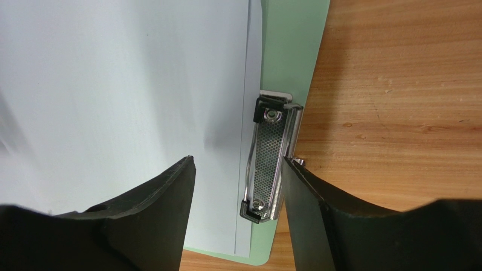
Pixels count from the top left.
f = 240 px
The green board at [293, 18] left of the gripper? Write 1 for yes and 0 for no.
0
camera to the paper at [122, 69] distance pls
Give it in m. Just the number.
0.151
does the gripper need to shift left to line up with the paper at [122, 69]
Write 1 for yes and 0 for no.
1
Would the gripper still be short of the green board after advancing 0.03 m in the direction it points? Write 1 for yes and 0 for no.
1
